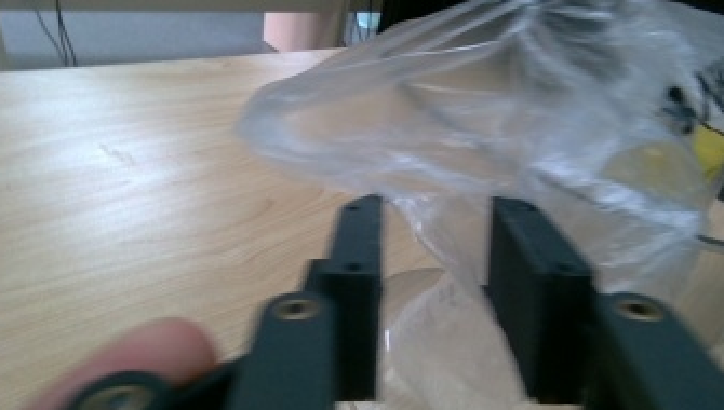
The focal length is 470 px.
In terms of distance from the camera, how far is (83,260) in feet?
0.869

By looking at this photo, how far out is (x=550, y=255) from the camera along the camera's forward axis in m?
0.080

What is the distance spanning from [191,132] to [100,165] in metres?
0.075

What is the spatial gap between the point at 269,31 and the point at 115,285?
232.4 centimetres

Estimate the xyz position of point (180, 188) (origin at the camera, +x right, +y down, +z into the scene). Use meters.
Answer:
(-0.123, -0.011, 0.329)

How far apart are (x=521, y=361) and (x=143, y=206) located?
0.282 m

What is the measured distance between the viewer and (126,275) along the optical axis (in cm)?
26.2

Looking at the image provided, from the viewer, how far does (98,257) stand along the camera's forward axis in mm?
268

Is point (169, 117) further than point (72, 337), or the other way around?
point (169, 117)

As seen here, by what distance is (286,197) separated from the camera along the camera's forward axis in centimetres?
34.3

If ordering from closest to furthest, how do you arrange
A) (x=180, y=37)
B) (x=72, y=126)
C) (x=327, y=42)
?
1. (x=72, y=126)
2. (x=327, y=42)
3. (x=180, y=37)

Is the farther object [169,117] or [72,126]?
[169,117]

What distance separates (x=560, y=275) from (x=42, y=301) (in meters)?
0.254

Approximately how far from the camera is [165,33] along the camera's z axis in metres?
2.246

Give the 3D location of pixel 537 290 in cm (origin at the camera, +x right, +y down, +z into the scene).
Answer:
(2.9, 1.4, 7.6)

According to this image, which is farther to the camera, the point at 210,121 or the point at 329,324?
the point at 210,121

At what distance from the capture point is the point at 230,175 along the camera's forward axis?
1.153 ft

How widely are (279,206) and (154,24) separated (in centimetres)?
235.3

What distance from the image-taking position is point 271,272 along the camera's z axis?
11.11 inches

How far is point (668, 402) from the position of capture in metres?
0.049

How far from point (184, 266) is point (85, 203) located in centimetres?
8.3

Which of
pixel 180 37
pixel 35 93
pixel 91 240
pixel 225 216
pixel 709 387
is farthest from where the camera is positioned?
pixel 180 37

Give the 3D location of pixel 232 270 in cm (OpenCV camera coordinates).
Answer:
(-7.5, 3.8, 27.8)
